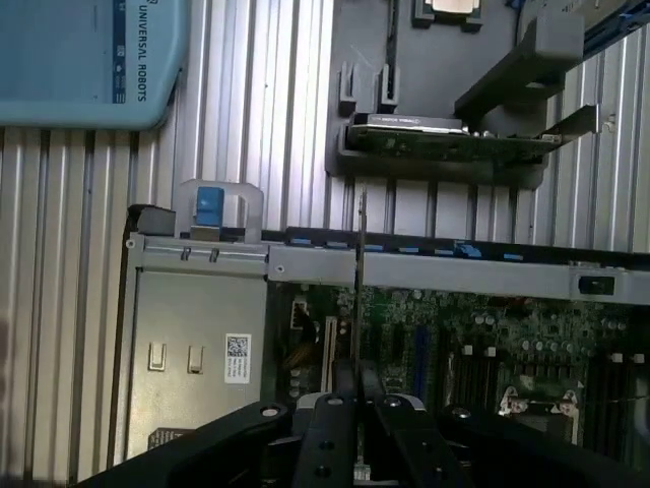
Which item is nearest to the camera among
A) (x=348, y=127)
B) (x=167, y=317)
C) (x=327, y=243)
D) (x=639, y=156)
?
(x=167, y=317)

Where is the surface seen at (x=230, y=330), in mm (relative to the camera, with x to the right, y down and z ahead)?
(-48, 42, 204)

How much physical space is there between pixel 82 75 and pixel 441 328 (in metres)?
0.377

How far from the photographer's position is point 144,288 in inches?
7.94

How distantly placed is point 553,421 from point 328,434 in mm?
361

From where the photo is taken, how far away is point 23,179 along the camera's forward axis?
1.193 ft

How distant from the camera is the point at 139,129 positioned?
13.43 inches

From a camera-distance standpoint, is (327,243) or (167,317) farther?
(327,243)

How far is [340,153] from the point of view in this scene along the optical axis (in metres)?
0.332

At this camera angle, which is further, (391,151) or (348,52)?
(348,52)

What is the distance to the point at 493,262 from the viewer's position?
0.678 feet

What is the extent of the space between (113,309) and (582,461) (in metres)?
0.378

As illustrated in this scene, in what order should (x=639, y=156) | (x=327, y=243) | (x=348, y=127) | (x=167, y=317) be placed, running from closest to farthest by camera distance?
(x=167, y=317), (x=348, y=127), (x=327, y=243), (x=639, y=156)

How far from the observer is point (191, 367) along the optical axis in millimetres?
204

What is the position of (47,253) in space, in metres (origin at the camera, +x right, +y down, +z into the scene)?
(-0.255, 0.005, 0.364)

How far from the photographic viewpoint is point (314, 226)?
375mm

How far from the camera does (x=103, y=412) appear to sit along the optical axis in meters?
0.367

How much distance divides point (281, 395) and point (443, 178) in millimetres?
247

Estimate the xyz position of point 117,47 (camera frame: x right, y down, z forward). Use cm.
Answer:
(-17.4, -16.9, 33.2)

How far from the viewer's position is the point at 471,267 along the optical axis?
0.206m

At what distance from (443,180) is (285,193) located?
0.149 m

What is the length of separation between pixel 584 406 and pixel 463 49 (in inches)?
13.75

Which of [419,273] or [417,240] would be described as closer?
[419,273]
